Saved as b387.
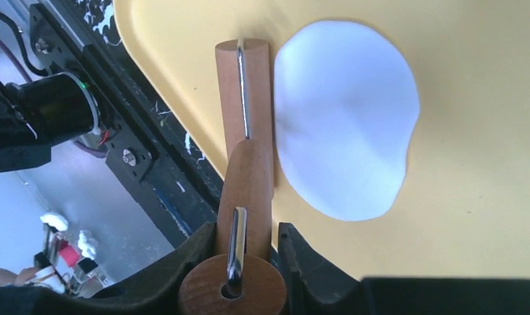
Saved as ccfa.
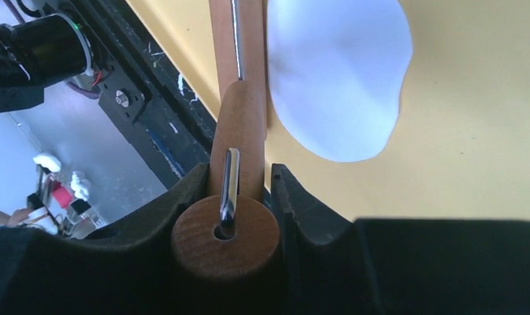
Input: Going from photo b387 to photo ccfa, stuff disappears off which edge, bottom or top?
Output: top
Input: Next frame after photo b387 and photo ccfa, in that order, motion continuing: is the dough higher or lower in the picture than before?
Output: higher
